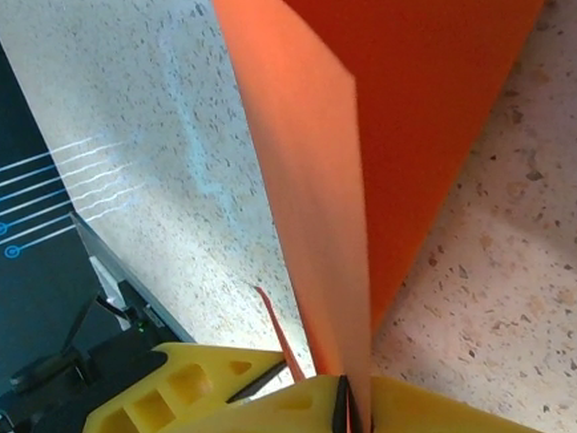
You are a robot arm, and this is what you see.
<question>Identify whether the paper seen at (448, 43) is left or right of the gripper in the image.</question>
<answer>right</answer>
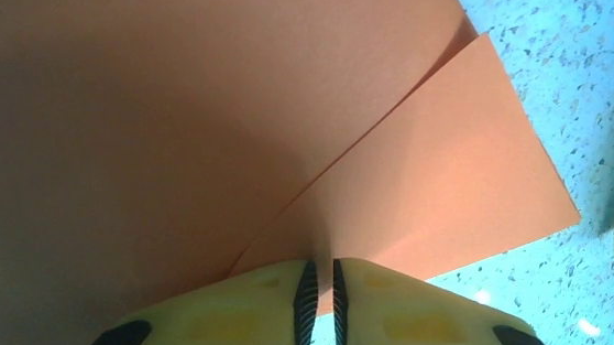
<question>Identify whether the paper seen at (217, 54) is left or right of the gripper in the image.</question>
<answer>left</answer>
